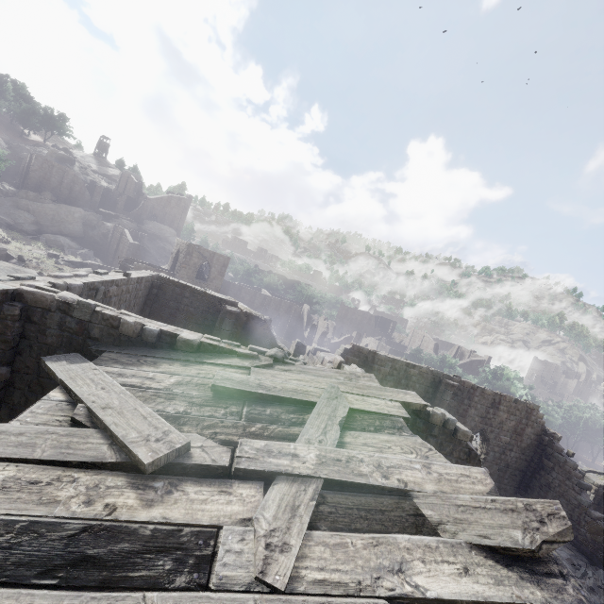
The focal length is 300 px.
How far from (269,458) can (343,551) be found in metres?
1.55

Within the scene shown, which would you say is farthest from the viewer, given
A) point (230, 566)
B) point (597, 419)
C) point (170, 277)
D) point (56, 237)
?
point (597, 419)

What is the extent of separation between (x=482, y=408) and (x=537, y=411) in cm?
446

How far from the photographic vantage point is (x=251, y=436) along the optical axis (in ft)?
17.4

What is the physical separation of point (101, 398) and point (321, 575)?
14.4 ft

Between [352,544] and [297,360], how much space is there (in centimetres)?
544

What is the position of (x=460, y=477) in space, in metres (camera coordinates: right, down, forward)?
(2.72, 3.01, 5.19)

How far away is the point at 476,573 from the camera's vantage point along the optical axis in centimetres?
362

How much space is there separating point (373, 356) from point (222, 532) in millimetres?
16491

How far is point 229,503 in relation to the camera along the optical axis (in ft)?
12.9

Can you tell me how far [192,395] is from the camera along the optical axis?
6.15 m

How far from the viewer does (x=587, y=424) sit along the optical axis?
6656 centimetres

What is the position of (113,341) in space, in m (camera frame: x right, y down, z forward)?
(-4.73, 0.98, 7.59)

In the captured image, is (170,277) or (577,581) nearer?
(577,581)

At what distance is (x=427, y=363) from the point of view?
6238 cm

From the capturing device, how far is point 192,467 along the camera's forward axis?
4254 mm

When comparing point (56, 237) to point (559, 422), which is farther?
point (559, 422)

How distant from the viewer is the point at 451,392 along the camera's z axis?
64.4 feet

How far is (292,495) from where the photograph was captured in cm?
413

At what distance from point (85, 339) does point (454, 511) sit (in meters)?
8.43

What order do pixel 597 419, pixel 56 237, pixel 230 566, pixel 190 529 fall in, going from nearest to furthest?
pixel 230 566, pixel 190 529, pixel 56 237, pixel 597 419

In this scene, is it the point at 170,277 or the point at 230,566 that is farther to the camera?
the point at 170,277

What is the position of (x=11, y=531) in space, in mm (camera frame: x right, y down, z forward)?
(-3089, 2446, 3215)
